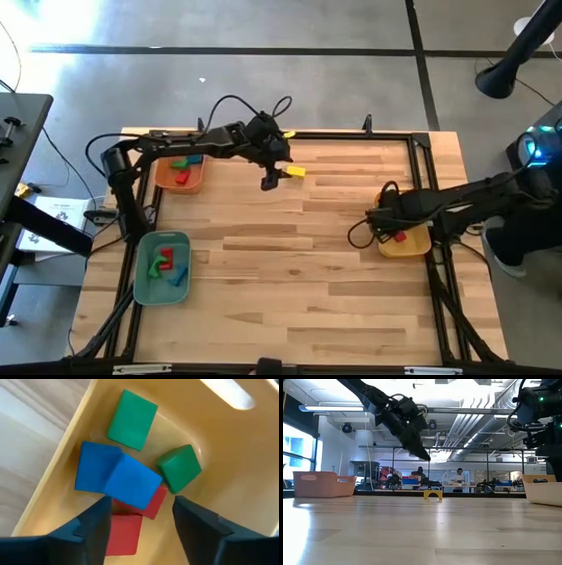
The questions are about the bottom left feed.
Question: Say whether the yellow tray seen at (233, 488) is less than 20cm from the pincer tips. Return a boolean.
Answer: True

